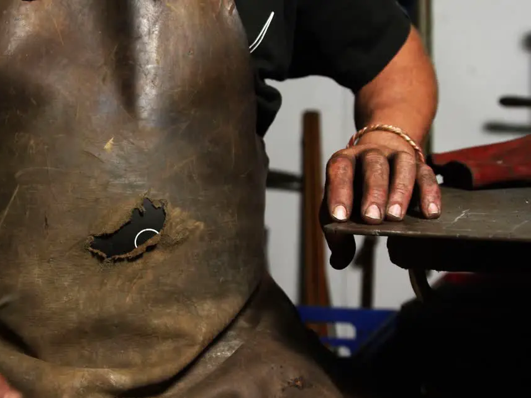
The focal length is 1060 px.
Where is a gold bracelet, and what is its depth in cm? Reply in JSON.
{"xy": [392, 131], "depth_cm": 111.9}
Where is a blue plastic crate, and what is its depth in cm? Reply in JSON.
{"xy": [351, 317], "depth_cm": 171.1}
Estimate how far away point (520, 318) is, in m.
1.303
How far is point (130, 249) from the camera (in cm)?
104.0
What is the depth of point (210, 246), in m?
1.060
